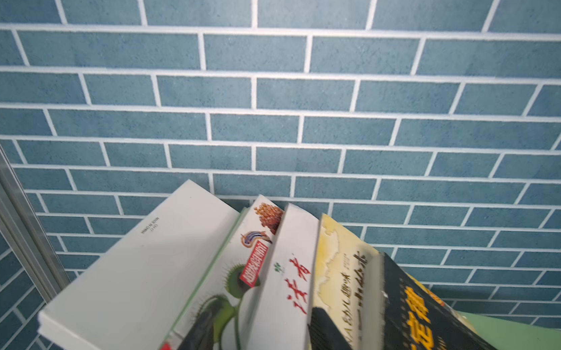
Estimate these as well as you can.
[request] how far away is the surface at (151, 36) from the camera in this shot
Measure in inches.
[reply] about 10.2 in
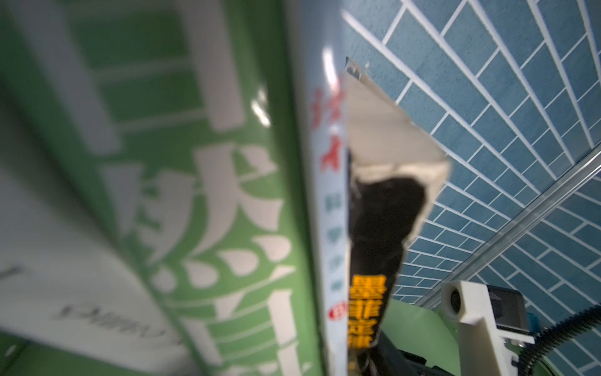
[request] how far away is the surface at (423, 291) from the camera in this shot
Measure in inches.
[reply] about 27.5 in
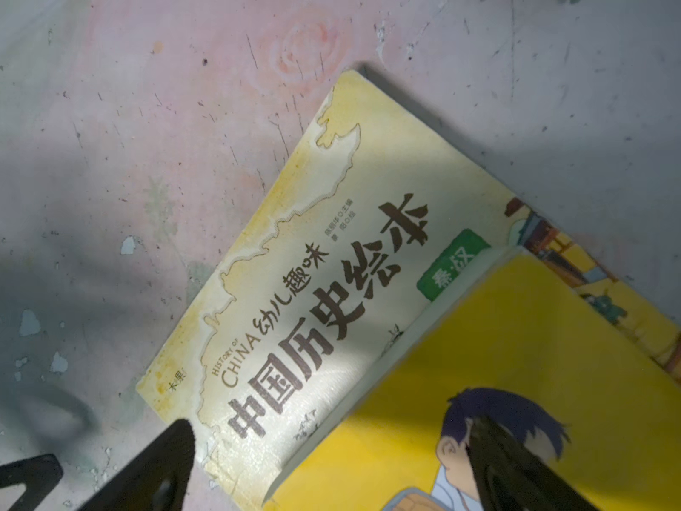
[request] how far away is the surface at (532, 314) from the camera in this shot
Measure in inches.
[reply] about 3.9 in
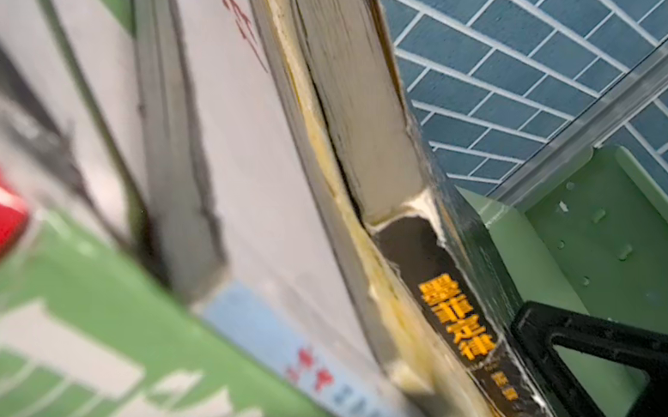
[request] how far away is the surface at (513, 71) from the camera in this shot
Measure in inches.
[reply] about 24.5 in
